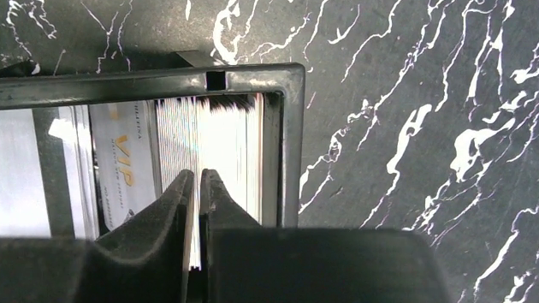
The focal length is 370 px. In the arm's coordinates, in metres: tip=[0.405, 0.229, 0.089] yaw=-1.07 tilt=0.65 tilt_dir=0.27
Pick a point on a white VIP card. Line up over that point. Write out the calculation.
White VIP card: pixel (130, 153)
Where the gripper would land: (189, 161)
Error right in the image ≈ -0.027 m
Error up in the image ≈ -0.003 m
Image right, in the arm's axes = (cos(yaw), sin(yaw)) = (cos(-1.07), sin(-1.07)) = (0.480, -0.877)
Image up, in the arm's axes = (-sin(yaw), cos(yaw)) = (0.877, 0.480)
Move = error right * image right + error up * image up = -0.027 * (0.480, -0.877) + (-0.003) * (0.877, 0.480) = (-0.016, 0.022) m
Goal = tip + move = (0.405, 0.229) + (-0.016, 0.022) = (0.389, 0.251) m
Distance to move = sqrt((-0.016)^2 + 0.022^2) = 0.027 m
Lined up already (within 0.02 m)? 0.027 >= 0.02, so no
